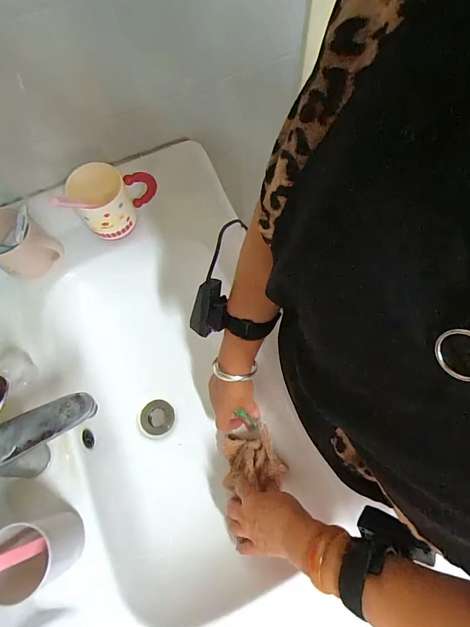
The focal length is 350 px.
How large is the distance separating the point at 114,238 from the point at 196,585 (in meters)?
0.537

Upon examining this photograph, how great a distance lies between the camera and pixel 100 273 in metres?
0.617

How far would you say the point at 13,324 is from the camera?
22.82 inches

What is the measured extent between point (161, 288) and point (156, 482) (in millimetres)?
336

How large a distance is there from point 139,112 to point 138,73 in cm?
6.4

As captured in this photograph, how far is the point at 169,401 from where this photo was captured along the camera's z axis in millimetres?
662

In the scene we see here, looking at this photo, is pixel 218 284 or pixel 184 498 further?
pixel 184 498

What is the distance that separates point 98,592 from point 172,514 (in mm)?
152

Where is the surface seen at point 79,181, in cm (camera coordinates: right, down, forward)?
(-24.4, -20.7, 55.6)

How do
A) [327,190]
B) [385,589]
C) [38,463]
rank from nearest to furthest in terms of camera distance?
1. [327,190]
2. [385,589]
3. [38,463]

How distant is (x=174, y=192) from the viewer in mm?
641

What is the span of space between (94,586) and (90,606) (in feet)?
0.063

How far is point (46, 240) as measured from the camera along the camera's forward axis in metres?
0.551

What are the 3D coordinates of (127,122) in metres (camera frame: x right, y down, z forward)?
(-0.180, -0.320, 0.595)

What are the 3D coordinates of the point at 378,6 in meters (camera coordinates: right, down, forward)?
(0.064, -0.137, 0.159)

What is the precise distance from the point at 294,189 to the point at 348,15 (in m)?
0.098

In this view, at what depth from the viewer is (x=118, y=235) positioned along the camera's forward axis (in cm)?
60.1

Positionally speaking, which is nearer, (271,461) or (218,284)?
(218,284)

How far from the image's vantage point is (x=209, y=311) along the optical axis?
424 millimetres

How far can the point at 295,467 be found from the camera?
0.518 m

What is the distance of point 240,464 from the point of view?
0.547 m

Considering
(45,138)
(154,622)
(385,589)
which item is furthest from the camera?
(45,138)

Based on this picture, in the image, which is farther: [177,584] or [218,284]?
[177,584]
